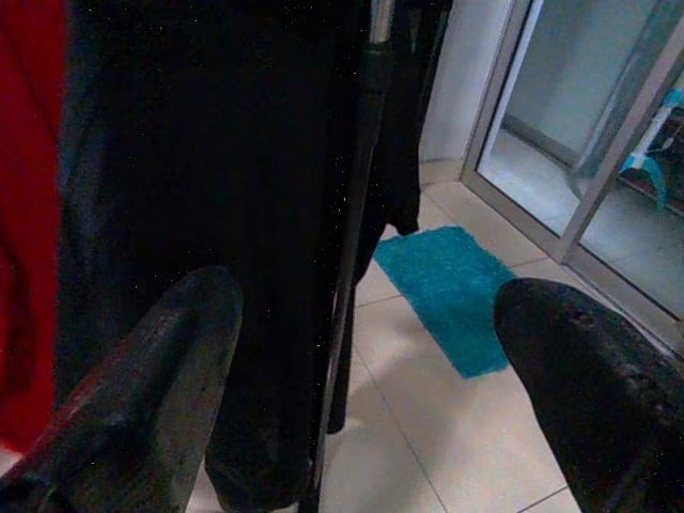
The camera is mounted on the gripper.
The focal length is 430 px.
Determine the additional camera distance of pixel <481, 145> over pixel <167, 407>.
1.373m

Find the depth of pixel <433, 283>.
1.161m

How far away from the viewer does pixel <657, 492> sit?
0.060m

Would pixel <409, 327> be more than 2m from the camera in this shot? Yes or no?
no

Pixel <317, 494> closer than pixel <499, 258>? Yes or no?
yes

